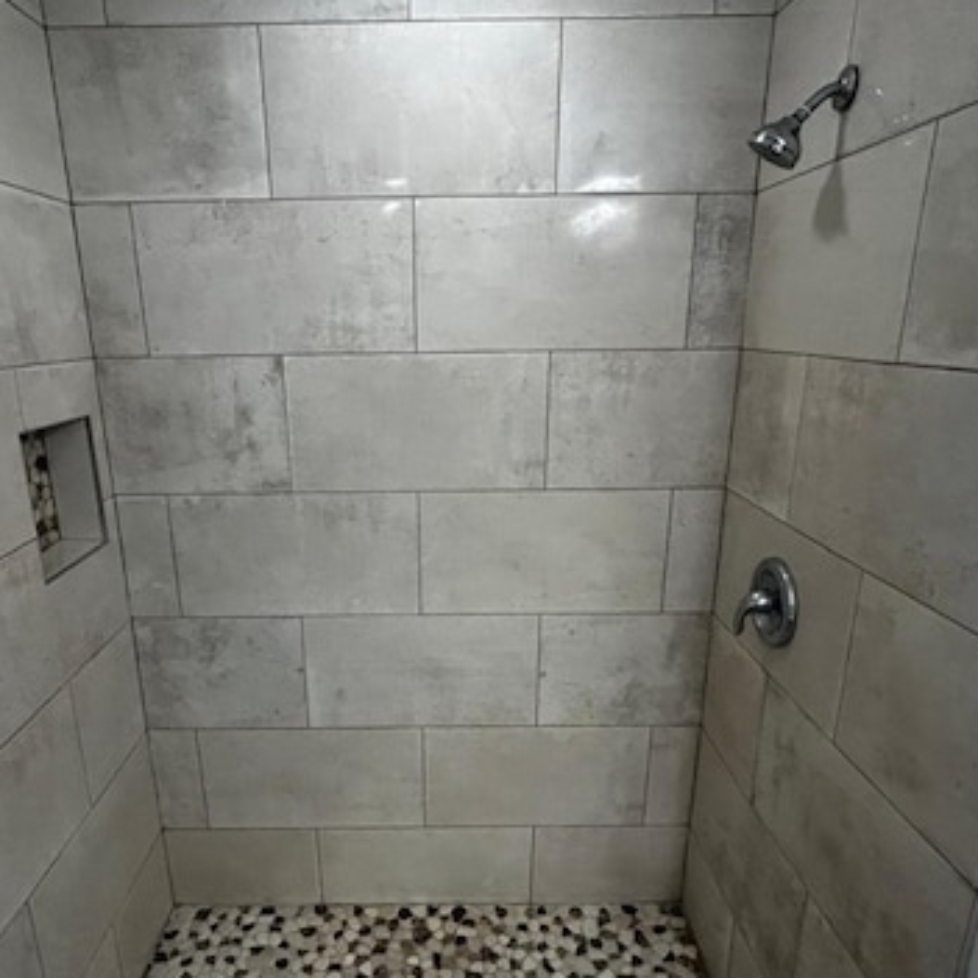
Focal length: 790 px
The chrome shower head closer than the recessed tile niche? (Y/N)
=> Y.
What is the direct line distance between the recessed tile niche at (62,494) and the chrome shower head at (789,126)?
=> 1.41 m.
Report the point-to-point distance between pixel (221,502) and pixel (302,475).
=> 0.18 m.
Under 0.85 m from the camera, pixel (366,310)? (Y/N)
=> N.
